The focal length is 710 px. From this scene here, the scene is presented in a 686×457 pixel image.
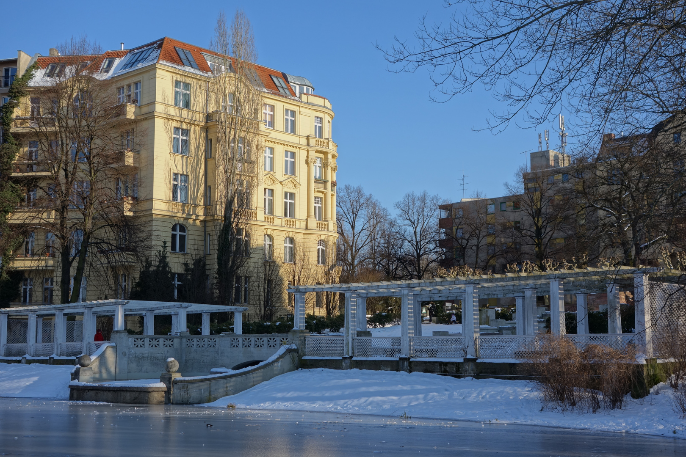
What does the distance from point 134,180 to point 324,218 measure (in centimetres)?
1726

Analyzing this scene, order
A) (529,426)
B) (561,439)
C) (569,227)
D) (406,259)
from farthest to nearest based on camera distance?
(406,259) → (569,227) → (529,426) → (561,439)

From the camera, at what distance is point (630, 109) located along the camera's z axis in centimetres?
1101

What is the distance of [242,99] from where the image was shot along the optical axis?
50.3 m

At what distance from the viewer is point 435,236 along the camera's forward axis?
73188mm

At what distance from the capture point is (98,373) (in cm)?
2652

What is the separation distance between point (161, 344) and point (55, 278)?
77.9 feet

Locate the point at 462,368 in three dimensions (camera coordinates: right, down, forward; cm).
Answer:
(385, 451, 2291)

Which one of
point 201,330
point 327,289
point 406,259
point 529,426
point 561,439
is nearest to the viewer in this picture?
point 561,439

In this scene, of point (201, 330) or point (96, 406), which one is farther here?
point (201, 330)

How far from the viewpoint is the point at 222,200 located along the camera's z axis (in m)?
48.4

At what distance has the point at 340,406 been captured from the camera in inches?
829

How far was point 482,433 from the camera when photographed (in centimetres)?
1482

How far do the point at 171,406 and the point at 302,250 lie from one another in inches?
1305

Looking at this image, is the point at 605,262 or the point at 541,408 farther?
the point at 605,262

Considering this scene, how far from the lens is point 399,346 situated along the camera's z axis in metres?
25.4

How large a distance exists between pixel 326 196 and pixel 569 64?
164 ft

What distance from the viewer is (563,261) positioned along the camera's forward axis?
31.0 meters

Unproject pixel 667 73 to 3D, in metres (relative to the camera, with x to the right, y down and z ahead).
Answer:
(4.74, -2.26, 10.38)

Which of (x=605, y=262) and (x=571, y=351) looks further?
(x=605, y=262)

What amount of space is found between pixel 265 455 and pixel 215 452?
83 cm

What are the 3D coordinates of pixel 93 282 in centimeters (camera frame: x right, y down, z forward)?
(-1683, 367, 4797)

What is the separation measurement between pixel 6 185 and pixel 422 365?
2997 cm
